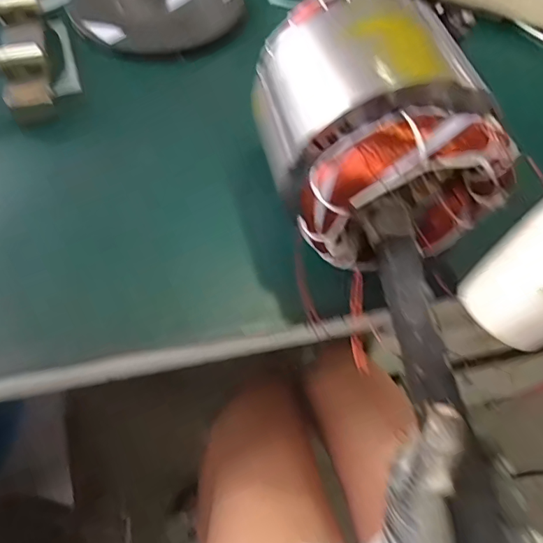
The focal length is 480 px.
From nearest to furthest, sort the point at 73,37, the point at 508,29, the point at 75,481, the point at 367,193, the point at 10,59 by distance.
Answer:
the point at 367,193
the point at 10,59
the point at 73,37
the point at 508,29
the point at 75,481

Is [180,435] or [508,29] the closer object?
[508,29]

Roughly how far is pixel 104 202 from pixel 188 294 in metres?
0.121

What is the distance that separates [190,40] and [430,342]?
399 millimetres

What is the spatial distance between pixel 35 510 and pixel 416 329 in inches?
33.44

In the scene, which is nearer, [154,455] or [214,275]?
[214,275]

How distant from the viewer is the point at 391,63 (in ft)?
0.976

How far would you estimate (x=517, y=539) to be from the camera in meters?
0.280

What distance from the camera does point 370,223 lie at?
0.338m

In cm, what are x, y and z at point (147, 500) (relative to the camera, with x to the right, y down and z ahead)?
(-24.0, 44.2, 93.1)

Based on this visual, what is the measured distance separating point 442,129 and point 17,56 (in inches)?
14.79

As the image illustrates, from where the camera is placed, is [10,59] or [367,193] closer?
[367,193]

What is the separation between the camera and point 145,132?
462mm

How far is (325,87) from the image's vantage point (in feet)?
1.063

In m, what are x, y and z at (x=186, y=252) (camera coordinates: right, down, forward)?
(-0.085, -0.019, 0.475)

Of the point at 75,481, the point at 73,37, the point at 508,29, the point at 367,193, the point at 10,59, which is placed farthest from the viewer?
the point at 75,481

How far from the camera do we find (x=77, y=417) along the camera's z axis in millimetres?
953

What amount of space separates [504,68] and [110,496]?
953 millimetres

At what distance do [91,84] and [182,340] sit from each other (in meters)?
0.271

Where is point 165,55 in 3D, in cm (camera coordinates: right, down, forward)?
(-11.2, -22.9, 49.3)

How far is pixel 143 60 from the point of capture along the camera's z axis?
19.07 inches

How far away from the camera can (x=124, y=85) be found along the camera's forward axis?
18.43 inches

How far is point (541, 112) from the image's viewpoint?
534 mm
